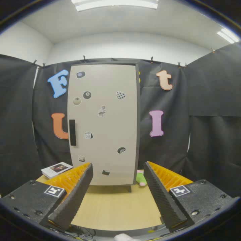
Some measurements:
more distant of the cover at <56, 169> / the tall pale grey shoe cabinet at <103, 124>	the cover
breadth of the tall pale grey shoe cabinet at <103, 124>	381 millimeters
